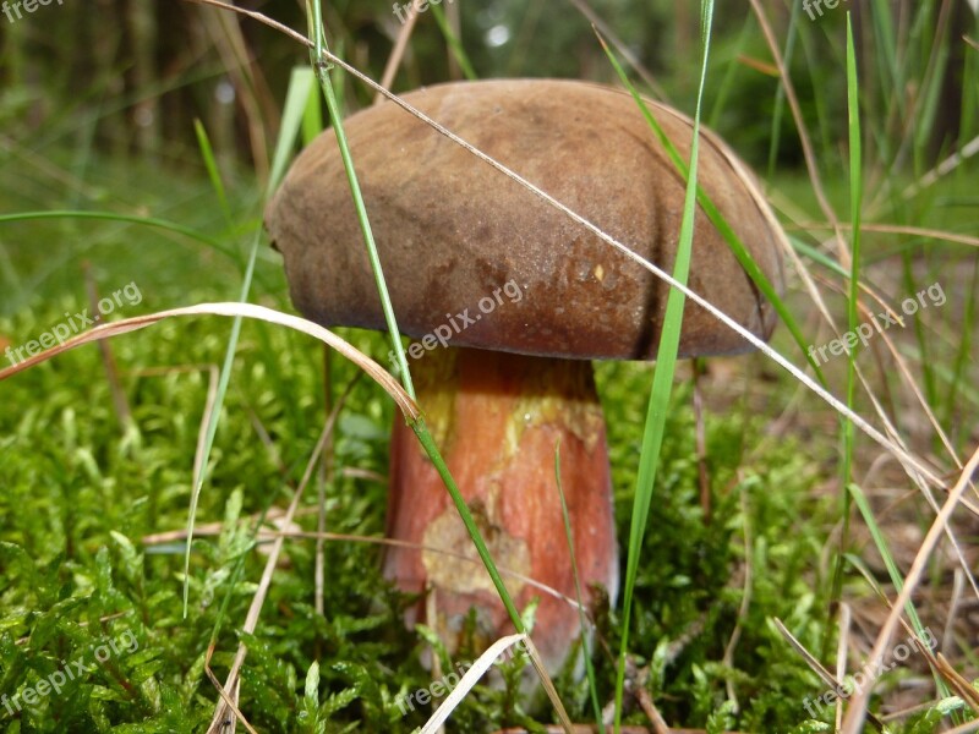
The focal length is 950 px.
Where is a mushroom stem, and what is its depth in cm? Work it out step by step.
Location: (504, 493)
Endpoints: (502, 354), (507, 633)
Size in pixels = sqrt((507 - 502)^2 + (633 - 354)^2) = 279 px
Physical size: about 5.9 cm
Distance = focal length * physical size / size in pixels = 950 * 5.9 / 279 = 20.1 cm
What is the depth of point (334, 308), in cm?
16.6
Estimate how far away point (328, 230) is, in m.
0.166
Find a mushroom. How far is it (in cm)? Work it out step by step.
Location: (517, 315)
Endpoints: (492, 637), (531, 80)
Size in pixels = sqrt((531 - 492)^2 + (637 - 80)^2) = 558 px
Physical size: about 9.9 cm
Distance = focal length * physical size / size in pixels = 950 * 9.9 / 558 = 16.9 cm
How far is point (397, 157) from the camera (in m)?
0.166
